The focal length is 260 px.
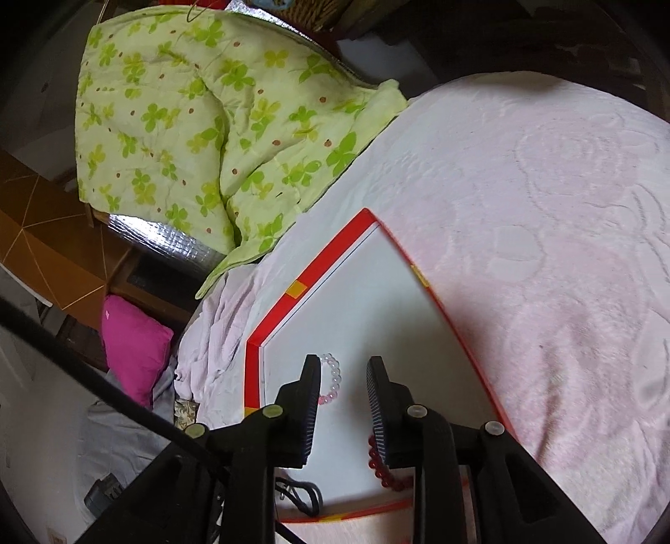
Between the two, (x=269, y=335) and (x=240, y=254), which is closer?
(x=269, y=335)

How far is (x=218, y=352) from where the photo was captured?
54.6cm

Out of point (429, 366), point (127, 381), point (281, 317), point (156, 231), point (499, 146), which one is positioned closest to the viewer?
point (429, 366)

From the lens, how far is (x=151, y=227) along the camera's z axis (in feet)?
2.652

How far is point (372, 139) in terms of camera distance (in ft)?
1.396

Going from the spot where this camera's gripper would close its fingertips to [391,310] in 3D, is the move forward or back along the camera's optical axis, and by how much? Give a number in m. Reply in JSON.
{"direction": "forward", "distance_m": 0.090}

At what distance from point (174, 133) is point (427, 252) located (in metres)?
0.784

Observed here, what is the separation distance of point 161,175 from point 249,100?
14.81 inches

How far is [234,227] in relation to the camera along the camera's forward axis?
803 millimetres

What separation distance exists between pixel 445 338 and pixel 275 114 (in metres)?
0.698

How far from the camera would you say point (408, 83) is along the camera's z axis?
0.605 m

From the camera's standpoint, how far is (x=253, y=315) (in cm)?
50.8

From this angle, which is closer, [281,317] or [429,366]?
[429,366]

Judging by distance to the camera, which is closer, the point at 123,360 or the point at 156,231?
the point at 123,360

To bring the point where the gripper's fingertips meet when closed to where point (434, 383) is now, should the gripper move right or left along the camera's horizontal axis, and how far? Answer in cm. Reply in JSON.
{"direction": "right", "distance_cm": 6.4}

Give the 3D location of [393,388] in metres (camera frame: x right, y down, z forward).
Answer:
(0.020, 0.035, 0.090)

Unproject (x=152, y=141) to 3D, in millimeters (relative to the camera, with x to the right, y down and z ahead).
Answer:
(-579, -476, 530)

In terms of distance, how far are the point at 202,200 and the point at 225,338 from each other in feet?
1.474

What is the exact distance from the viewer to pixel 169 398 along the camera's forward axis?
2.145 feet

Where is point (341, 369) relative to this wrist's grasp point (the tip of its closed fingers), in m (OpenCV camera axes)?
(0.000, 0.033, 0.104)

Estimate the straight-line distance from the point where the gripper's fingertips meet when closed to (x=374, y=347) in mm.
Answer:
91

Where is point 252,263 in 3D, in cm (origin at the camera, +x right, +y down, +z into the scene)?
(-22.7, -8.2, 64.0)

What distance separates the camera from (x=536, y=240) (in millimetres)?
143

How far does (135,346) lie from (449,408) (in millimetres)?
950

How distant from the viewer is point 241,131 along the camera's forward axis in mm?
600

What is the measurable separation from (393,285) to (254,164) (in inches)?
23.53

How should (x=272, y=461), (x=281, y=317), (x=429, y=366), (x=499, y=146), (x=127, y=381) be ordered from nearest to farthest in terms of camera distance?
(x=272, y=461) < (x=429, y=366) < (x=499, y=146) < (x=281, y=317) < (x=127, y=381)
